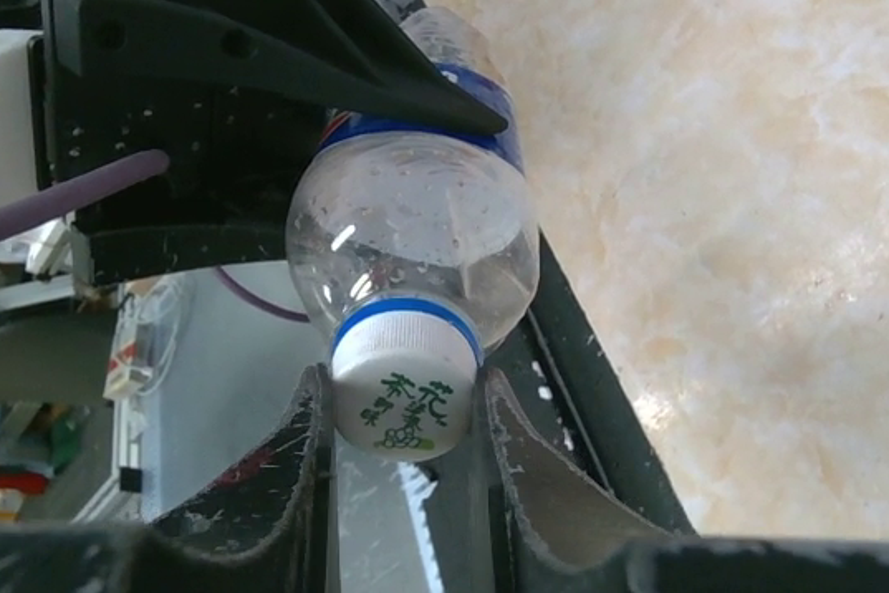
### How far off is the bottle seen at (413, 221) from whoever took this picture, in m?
Depth: 0.182 metres.

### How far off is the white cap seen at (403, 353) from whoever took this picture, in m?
Depth: 0.132 metres.

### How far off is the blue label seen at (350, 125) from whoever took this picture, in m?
Depth: 0.213 metres.

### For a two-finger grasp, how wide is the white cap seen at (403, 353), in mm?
26 millimetres

